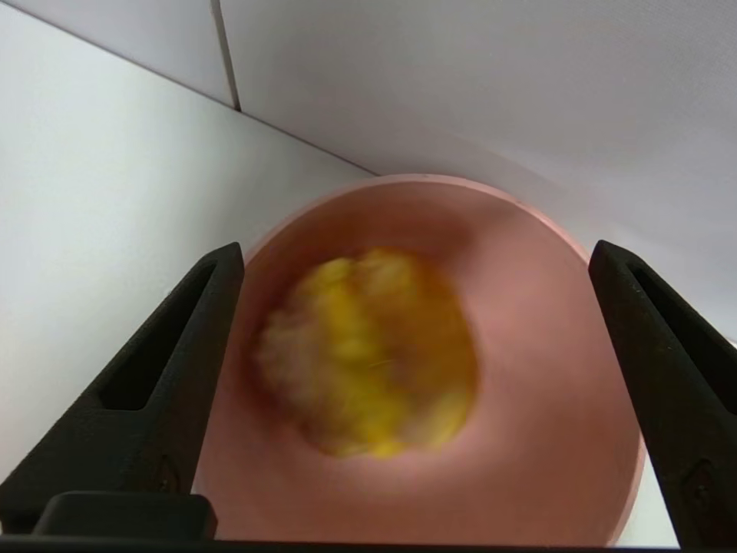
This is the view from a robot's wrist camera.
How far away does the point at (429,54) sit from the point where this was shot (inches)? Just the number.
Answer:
6.2
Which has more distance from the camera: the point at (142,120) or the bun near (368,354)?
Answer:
point at (142,120)
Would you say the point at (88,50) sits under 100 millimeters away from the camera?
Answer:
no
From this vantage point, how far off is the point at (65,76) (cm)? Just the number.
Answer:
24.0
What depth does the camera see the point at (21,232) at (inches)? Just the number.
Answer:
8.8
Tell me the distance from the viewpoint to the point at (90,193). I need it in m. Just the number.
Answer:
0.232
